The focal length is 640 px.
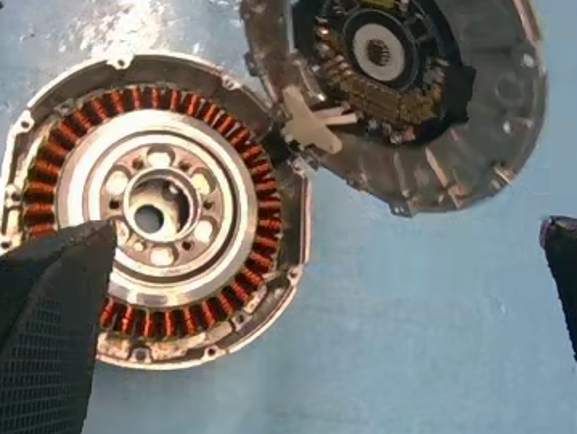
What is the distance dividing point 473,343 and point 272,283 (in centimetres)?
10.5

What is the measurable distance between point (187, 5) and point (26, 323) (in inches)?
7.84

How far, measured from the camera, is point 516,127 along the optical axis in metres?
0.15

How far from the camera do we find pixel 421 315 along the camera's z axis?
0.26 m

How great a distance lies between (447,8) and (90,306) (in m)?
0.10

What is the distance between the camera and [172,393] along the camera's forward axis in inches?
8.59

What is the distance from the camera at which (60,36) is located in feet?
0.72

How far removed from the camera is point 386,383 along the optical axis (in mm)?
252

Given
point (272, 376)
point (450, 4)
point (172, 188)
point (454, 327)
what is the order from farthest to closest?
point (454, 327) → point (272, 376) → point (172, 188) → point (450, 4)

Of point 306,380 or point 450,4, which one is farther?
point 306,380

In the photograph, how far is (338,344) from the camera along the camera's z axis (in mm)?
246

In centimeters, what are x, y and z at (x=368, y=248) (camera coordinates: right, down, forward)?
(3.2, 1.2, 25.7)

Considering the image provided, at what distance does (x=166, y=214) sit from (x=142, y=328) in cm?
3.6

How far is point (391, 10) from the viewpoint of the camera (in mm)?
156

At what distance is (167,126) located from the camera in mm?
201

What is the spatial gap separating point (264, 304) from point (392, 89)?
80mm

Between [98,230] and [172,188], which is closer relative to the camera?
[98,230]

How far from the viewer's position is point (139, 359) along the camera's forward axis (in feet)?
0.60

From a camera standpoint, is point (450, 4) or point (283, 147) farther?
point (283, 147)

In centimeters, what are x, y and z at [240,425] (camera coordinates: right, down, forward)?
(-1.7, 7.2, 22.6)

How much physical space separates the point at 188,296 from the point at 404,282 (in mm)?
101

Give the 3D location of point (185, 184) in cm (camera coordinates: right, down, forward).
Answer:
(-3.3, -1.1, 20.1)

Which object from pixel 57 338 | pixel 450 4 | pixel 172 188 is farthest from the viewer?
pixel 172 188
